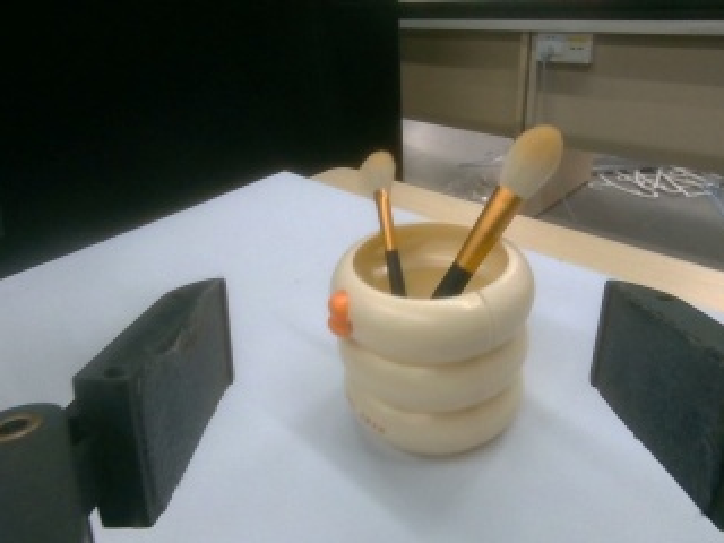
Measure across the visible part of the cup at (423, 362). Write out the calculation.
Actual size ≈ 12.5 cm
Edge pixels: (414, 451), (439, 226)
Apparent size = sqrt((439 - 414)^2 + (451 - 226)^2) = 226 px
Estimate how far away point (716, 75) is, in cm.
130.0
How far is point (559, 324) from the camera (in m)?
0.352
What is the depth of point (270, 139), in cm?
73.2
